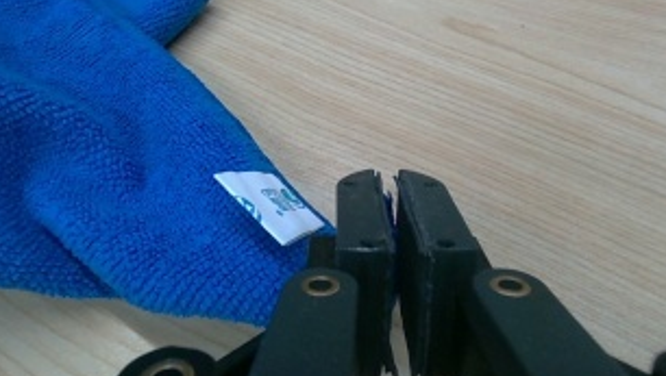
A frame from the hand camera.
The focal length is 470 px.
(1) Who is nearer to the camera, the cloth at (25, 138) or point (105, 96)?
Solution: cloth at (25, 138)
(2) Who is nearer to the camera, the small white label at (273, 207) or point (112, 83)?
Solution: small white label at (273, 207)
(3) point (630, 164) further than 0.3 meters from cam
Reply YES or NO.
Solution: NO
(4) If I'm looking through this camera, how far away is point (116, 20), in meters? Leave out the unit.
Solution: 0.174
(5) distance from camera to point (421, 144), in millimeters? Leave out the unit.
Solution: 154
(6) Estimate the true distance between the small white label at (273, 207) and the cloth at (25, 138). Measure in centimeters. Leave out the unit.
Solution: 6.3
